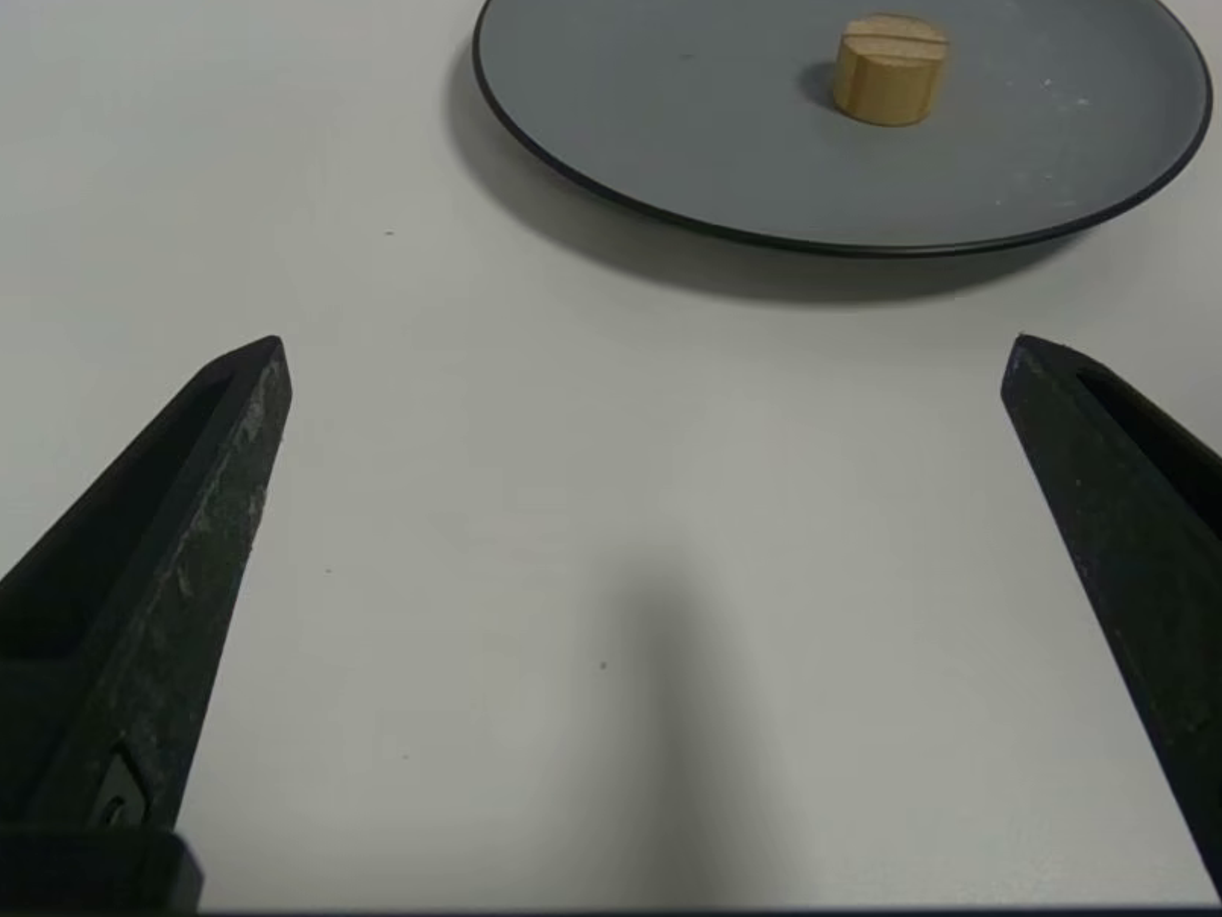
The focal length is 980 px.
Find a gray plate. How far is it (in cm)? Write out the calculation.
Pixel: (659, 141)
Endpoints: (474, 72), (1209, 72)
Size in pixels = 1209 - 474 = 735 px
Physical size ≈ 21.7 cm
Depth = focal length · physical size / size in pixels = 980 · 21.7 / 735 = 28.9 cm
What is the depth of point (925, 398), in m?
0.234
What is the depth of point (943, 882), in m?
0.163
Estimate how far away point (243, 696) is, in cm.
18.9
